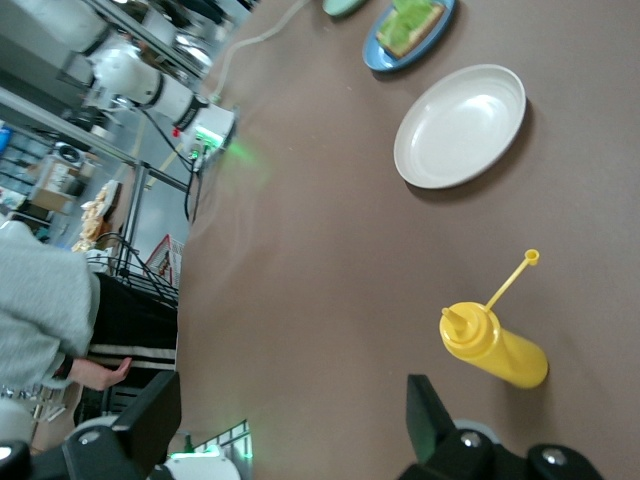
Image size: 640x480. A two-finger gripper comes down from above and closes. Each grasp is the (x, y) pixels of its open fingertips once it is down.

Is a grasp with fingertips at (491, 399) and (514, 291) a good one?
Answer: No

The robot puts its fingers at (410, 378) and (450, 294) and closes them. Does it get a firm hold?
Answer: No

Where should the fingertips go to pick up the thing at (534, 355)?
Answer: [[462, 382], [489, 279]]

